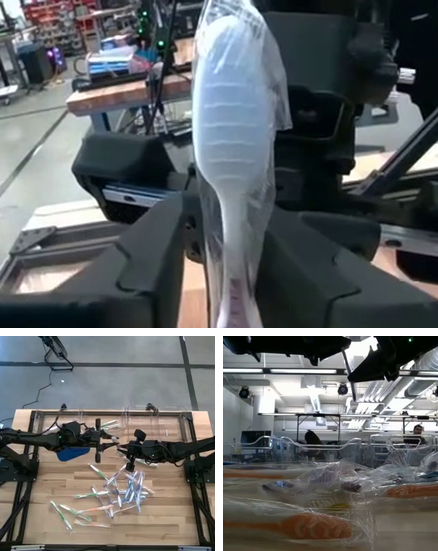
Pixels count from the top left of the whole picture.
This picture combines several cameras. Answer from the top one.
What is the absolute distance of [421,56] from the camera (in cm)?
202.9

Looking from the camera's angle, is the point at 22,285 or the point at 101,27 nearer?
the point at 22,285

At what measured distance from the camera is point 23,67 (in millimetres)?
5443

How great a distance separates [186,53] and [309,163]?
1.733m

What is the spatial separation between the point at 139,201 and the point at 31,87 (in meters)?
6.181

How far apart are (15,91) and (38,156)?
244.2cm

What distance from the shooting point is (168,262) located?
2.74 inches

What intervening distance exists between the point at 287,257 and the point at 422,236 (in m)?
0.121

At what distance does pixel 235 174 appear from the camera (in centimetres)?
8.2

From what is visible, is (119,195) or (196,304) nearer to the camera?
(119,195)

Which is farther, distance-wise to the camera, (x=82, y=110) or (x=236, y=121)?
(x=82, y=110)

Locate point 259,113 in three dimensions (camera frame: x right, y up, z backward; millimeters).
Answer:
(8, 10, -81)

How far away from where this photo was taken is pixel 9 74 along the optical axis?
5499mm

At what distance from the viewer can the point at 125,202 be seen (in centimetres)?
20.2

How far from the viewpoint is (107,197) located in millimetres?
201

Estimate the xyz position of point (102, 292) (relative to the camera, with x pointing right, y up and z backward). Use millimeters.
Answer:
(-17, -18, -58)

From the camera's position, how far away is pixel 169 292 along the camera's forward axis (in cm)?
7.2

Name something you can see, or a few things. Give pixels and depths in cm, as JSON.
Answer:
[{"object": "wrapped toothbrush", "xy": [234, 107], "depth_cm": 8.1}]
